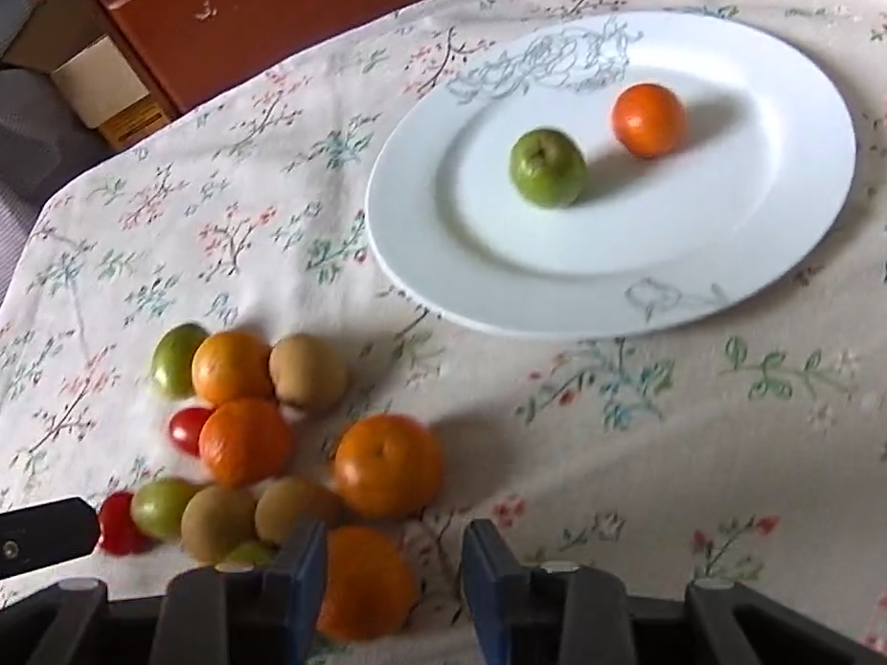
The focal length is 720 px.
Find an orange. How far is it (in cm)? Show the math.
Location: (365, 584)
Opposite edges: (364, 641), (377, 530)
Size in pixels = √((377 − 364)² + (641 − 530)²) = 112 px
Real size ≈ 3.1 cm
Depth = focal length × real size ÷ size in pixels = 720 × 3.1 ÷ 112 = 19.9 cm
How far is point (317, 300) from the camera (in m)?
0.301
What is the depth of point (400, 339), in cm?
26.7
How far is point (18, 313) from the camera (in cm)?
42.0
